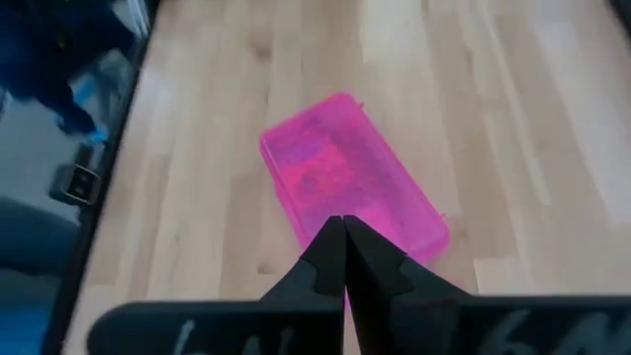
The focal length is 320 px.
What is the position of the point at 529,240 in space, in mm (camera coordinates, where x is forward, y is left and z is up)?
(332, -226, -66)

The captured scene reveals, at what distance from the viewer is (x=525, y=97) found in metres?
0.396

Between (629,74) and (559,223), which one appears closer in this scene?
(559,223)

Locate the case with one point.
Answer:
(345,187)

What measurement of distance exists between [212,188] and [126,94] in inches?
9.72

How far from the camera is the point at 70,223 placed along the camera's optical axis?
0.431 metres

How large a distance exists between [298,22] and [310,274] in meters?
0.526

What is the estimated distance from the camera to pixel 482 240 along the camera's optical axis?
0.340m

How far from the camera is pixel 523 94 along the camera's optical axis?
0.398 meters

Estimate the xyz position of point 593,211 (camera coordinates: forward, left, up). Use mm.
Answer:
(332, -293, -36)

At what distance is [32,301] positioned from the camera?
39.5 centimetres

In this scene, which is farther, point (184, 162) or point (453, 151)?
point (184, 162)

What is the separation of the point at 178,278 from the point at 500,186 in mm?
389

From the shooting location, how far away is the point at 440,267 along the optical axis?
336 mm

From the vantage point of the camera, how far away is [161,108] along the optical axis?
0.494 meters

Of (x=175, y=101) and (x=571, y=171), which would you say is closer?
(x=571, y=171)

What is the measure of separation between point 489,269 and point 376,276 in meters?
0.318

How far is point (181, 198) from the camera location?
42.4 centimetres
